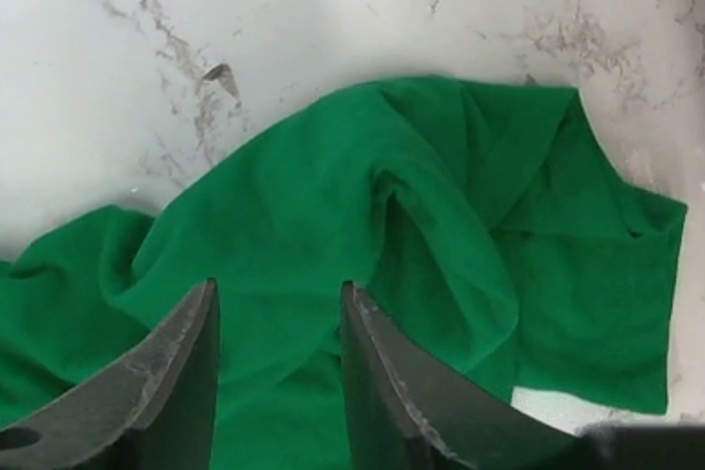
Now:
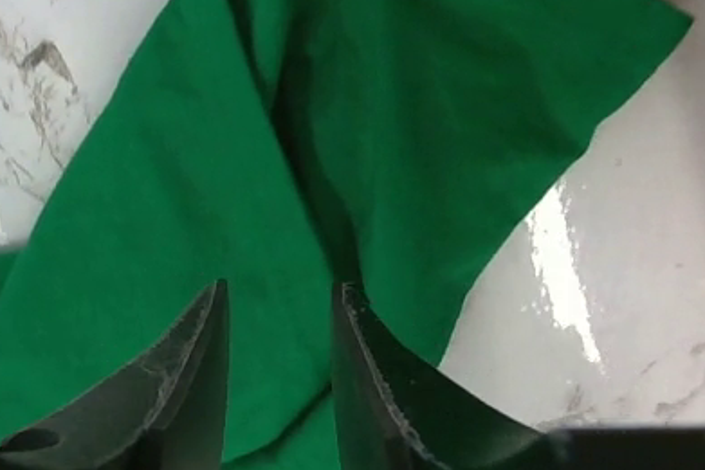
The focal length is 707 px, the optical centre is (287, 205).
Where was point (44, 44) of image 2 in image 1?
[220, 65]
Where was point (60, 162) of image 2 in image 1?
[211, 162]
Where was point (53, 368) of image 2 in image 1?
hidden
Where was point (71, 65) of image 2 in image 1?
[239, 85]
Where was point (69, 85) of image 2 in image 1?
[234, 100]
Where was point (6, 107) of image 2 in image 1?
[174, 111]
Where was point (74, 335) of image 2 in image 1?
hidden
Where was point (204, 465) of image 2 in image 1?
on the gripper
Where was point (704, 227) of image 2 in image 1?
out of view
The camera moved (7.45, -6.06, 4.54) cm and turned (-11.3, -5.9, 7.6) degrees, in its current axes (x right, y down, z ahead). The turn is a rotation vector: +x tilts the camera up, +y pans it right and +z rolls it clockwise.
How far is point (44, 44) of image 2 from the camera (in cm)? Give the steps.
Same point in image 1: (220, 65)
Lens distortion: small
With the camera's turn undone = (220, 65) rotated by (11.3, 5.9, -7.6) degrees = (263, -80)
Parallax in x = 263 - 44 = 219 px
Pixels from centre = 263 - 287 = -24 px
Depth = (focal length * move right - pixels from centre * move ahead) / parallax = (707 * 7.45 - (-24) * 4.54) / 219 = (5267.15 - (-108.96)) / 219 = 5376.11 / 219 = 24.5 cm
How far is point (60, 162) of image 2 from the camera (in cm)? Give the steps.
Same point in image 1: (211, 162)
Lens distortion: small
With the camera's turn undone = (211, 162) rotated by (11.3, 5.9, -7.6) degrees = (268, 25)
Parallax in x = 268 - 60 = 208 px
Pixels from centre = 268 - 287 = -19 px
Depth = (focal length * move right - pixels from centre * move ahead) / parallax = (707 * 7.45 - (-19) * 4.54) / 208 = (5267.15 - (-86.26)) / 208 = 5353.41 / 208 = 25.7 cm
